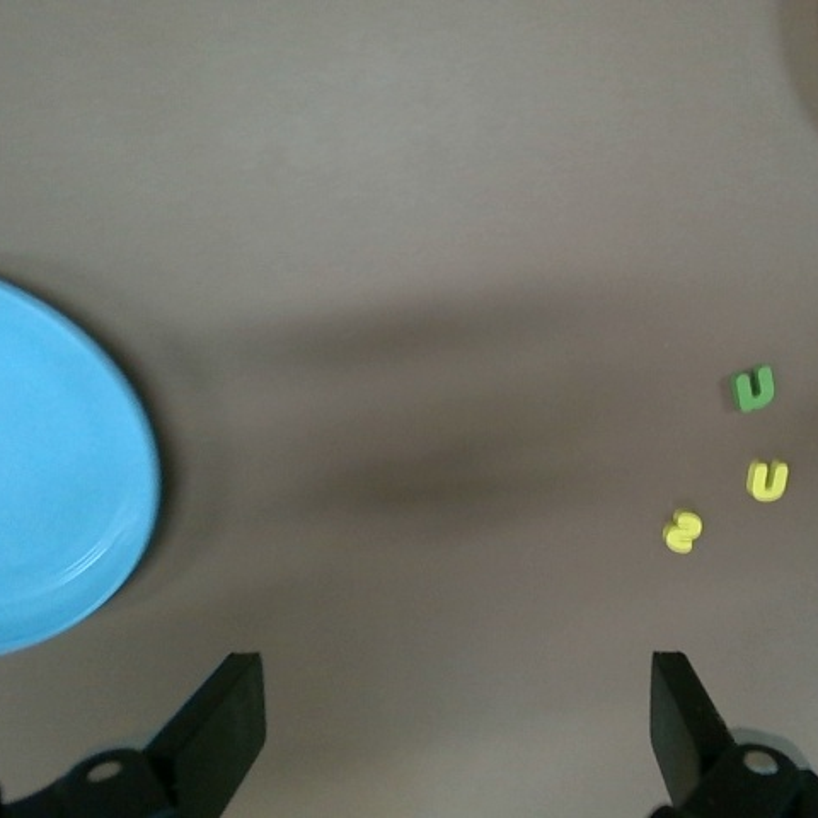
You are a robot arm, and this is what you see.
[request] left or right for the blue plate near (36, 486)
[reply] To grasp the blue plate near (36, 486), the jaws have to slide left.
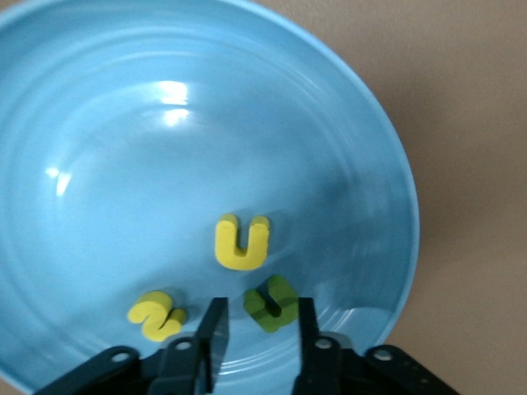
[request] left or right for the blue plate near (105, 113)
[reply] To grasp the blue plate near (105, 113), the jaws have to slide left.
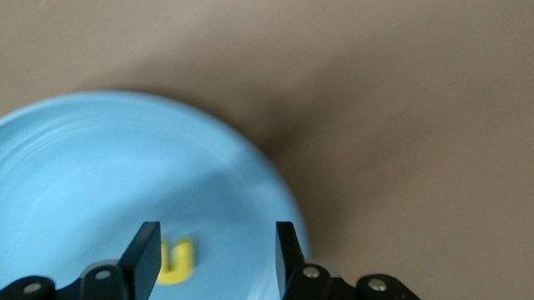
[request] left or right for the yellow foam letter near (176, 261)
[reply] To grasp the yellow foam letter near (176, 261), the jaws have to slide left.
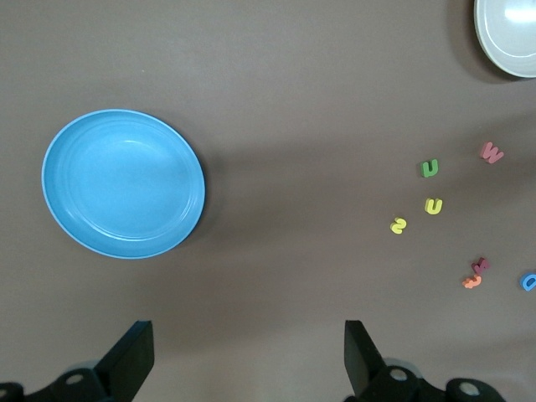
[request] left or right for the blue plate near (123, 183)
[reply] To grasp the blue plate near (123, 183), the jaws have to slide left.
